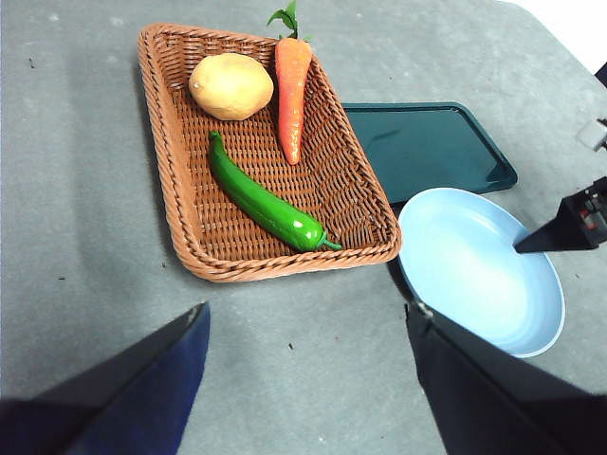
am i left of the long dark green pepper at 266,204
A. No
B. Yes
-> A
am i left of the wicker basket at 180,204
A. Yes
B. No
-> B
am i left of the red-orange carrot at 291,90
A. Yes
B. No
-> B
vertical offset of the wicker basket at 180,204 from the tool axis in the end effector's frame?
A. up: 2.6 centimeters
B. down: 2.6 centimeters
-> B
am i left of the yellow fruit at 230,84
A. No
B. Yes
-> A
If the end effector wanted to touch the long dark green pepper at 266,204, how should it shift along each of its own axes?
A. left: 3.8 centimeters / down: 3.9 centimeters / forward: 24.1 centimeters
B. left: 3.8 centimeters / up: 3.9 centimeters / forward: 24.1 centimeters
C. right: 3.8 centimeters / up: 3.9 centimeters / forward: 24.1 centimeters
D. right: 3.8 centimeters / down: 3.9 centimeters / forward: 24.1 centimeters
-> A
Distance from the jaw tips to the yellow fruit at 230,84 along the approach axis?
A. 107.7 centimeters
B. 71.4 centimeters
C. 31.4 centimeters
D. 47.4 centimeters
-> C
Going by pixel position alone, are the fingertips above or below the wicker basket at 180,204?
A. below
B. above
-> A
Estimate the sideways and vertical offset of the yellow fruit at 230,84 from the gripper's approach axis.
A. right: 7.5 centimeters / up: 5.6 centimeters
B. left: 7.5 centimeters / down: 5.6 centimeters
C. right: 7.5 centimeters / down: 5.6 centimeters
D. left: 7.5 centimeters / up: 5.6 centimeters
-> D
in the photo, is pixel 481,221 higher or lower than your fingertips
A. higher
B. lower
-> A
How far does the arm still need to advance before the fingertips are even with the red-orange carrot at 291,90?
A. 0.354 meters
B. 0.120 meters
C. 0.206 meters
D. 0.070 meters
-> A
